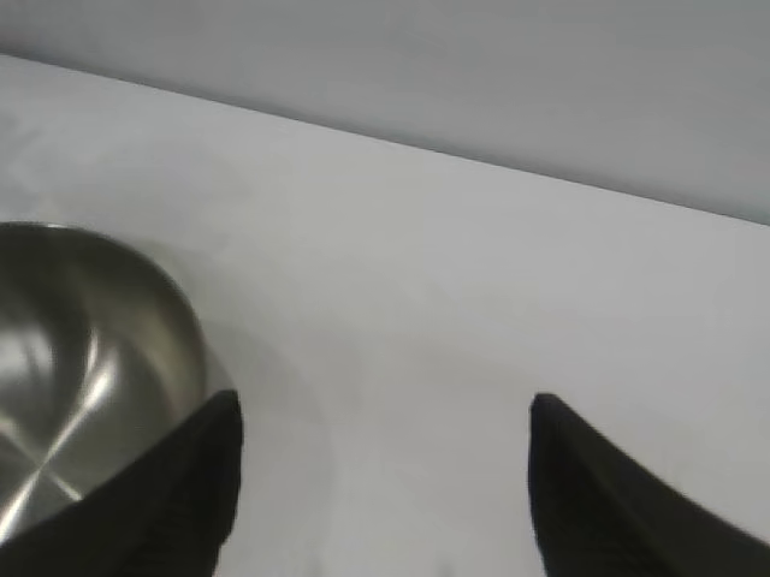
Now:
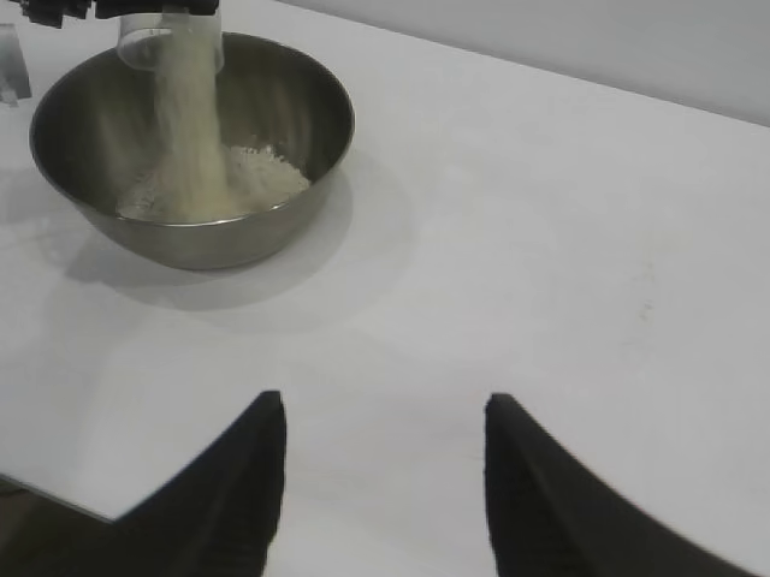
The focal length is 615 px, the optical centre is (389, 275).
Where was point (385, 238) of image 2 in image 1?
[280, 495]
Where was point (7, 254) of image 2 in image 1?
out of view
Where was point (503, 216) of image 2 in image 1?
[440, 431]
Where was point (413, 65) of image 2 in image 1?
[322, 182]
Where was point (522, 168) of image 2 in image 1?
[464, 341]
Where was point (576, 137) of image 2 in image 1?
[532, 277]
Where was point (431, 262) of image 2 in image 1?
[343, 532]
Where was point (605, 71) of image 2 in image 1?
[565, 163]
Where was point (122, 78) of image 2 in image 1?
out of view
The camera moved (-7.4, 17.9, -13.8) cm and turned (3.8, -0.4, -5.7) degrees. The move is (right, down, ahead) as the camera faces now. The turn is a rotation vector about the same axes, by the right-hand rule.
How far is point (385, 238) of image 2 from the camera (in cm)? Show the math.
In image 1: (280, 495)
Lens distortion: small
Without the rotation = (280, 495) rotated by (-3.8, 0.4, 5.7) degrees = (258, 530)
Shift in y = 530 - 238 = 292 px
Pixels from centre = 530 - 275 = 255 px
Depth = (focal length * move down - pixels from centre * move ahead) / shift = (615 * 17.9 - 255 * (-13.8)) / 292 = (11008.5 - (-3519)) / 292 = 14527.5 / 292 = 49.8 cm
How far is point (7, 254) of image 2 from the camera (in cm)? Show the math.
In image 1: out of view, so can't triangulate
Depth by eye ≈ 46.5 cm
